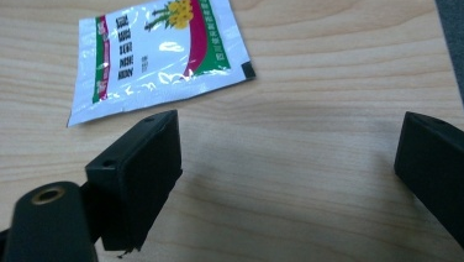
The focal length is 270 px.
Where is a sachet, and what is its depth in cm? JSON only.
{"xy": [157, 52], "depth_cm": 13.2}
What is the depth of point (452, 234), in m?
0.069
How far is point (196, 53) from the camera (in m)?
0.132
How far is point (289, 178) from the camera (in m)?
0.104
